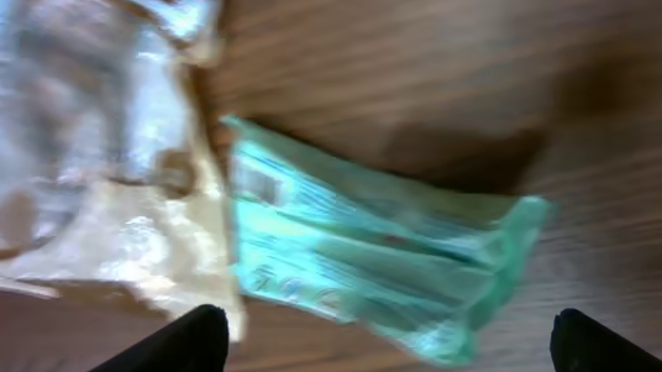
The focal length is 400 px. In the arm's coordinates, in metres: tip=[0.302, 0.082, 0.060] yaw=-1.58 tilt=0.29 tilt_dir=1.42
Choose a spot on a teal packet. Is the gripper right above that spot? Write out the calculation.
Teal packet: at (390, 253)
Going straight down, the gripper lands at: (430, 236)
Offset right in the picture ≈ -0.014 m
Offset up in the picture ≈ -0.009 m
Picture right, in the arm's axes = (cos(yaw), sin(yaw)) = (cos(-1.58), sin(-1.58)) = (-0.009, -1.000)
Picture up, in the arm's axes = (-sin(yaw), cos(yaw)) = (1.000, -0.009)
Move = offset right × picture right + offset up × picture up = -0.014 × (-0.009, -1.000) + (-0.009) × (1.000, -0.009) = (-0.009, 0.014) m
New position = tip + move = (0.302, 0.082) + (-0.009, 0.014) = (0.293, 0.096) m
Distance to move = √((-0.009)² + 0.014²) = 0.017 m
Lined up (within 0.02 m)? 0.017 < 0.02, so yes
